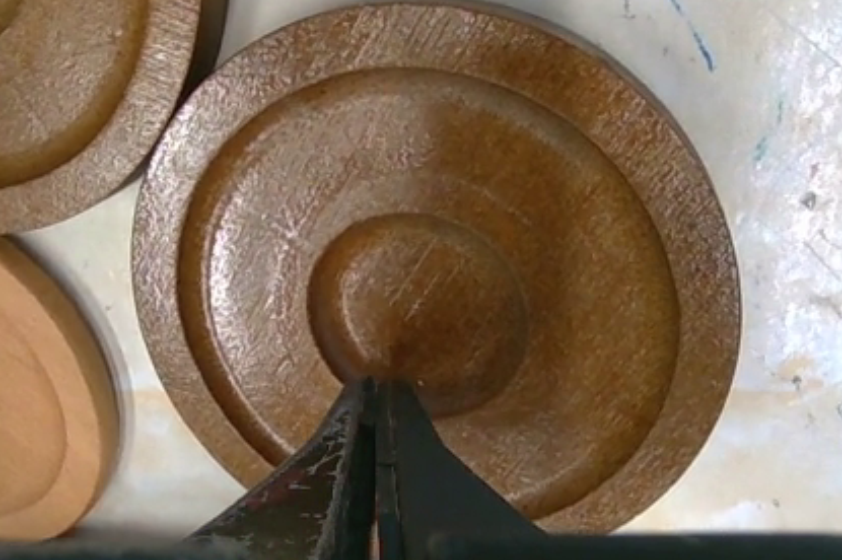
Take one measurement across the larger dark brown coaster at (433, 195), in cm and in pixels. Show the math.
True span ~ 10.4 cm
Opposite edges: (139, 213), (737, 300)
Apparent span = sqrt((737 - 139)**2 + (300 - 213)**2) = 604 px
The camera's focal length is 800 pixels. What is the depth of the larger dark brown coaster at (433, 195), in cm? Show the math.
Distance from the camera = focal length * true span / apparent span = 800 * 10.4 / 604 = 13.8 cm
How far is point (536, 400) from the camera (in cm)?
14.4
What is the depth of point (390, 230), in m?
0.140
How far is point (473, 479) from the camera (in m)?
0.095
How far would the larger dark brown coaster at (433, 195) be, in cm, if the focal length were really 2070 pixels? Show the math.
Distance from the camera = focal length * true span / apparent span = 2070 * 10.4 / 604 = 35.6 cm
